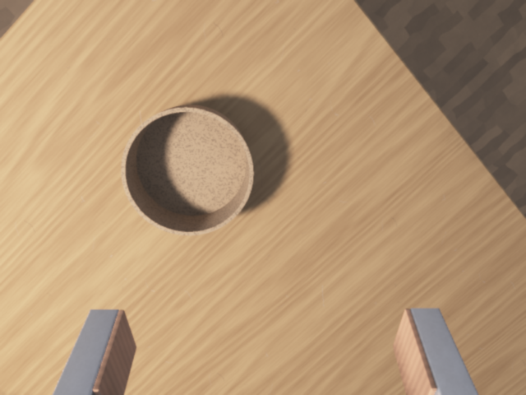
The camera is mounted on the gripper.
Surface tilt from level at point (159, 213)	90°
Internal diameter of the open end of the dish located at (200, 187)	9.4 cm
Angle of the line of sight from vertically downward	17°
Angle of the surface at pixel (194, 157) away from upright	90°
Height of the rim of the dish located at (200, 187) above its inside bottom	4.1 cm
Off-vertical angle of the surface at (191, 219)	2°
